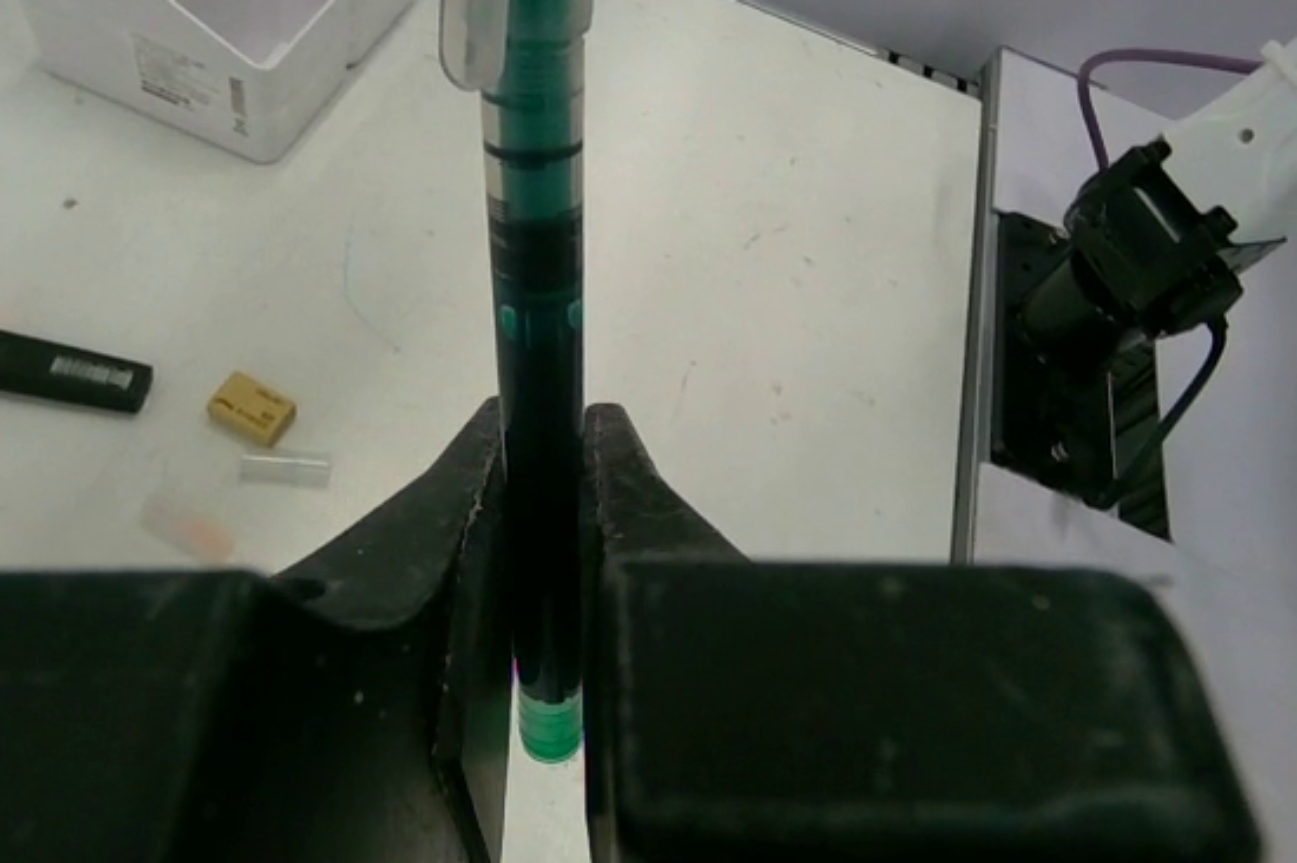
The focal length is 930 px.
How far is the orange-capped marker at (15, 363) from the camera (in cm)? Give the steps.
Physical span ≈ 2.4 cm
Endpoints: (10, 391), (21, 336)
Span in pixels = sqrt((21 - 10)^2 + (391 - 336)^2) = 56 px
Depth = focal length * physical span / span in pixels = 930 * 2.4 / 56 = 39.9 cm
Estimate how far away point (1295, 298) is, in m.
0.665
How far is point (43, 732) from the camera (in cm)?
3.1
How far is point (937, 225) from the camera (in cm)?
61.4
